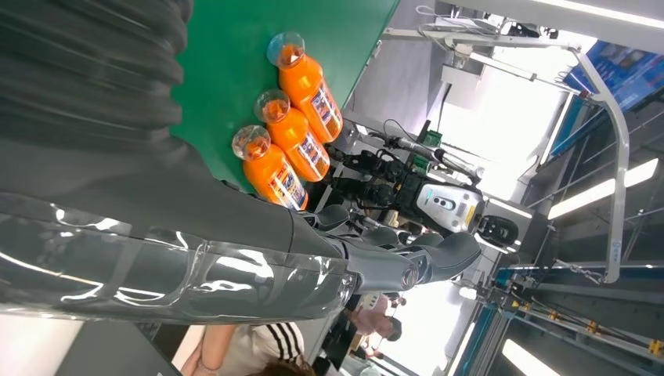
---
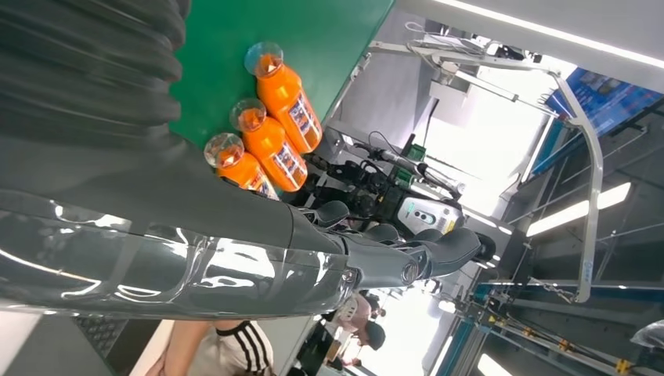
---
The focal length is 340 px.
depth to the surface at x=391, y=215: 190 centimeters
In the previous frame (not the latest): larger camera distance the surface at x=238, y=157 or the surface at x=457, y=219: the surface at x=457, y=219
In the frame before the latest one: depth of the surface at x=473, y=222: 180 centimeters
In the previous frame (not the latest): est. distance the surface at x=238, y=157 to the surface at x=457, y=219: 144 centimeters
